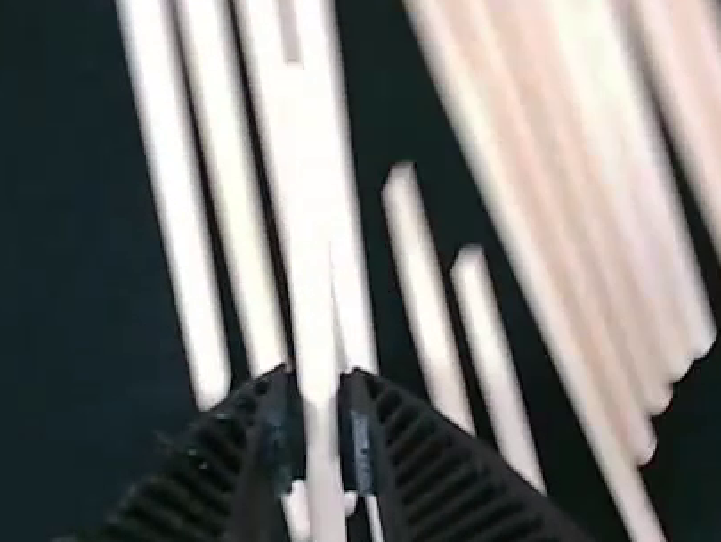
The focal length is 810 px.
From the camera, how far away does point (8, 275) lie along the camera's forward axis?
5.43 inches

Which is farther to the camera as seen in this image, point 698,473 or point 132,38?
point 698,473

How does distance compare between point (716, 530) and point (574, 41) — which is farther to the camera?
point (716, 530)

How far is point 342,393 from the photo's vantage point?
13.3 cm

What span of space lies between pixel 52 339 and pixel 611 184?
0.102m

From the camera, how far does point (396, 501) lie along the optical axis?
0.339 feet

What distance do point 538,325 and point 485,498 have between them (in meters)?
0.054

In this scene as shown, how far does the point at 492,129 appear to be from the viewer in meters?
0.136

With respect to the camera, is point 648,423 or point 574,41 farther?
point 648,423

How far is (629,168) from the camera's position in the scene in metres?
0.141

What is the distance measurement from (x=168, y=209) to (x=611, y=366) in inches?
3.48

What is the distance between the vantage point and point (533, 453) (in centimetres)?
16.2

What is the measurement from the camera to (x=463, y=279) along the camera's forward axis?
14.6 centimetres

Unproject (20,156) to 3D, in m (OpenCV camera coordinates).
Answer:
(-0.054, -0.018, 0.131)

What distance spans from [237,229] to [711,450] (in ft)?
0.354

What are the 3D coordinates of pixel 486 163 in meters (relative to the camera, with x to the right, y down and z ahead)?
(0.022, -0.018, 0.138)

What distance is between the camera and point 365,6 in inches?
5.03

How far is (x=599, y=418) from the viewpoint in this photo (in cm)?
16.1

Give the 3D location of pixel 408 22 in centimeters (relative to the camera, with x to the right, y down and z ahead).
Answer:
(0.8, -3.9, 12.9)

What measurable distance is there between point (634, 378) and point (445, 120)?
65mm

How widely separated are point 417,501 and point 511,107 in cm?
6.8
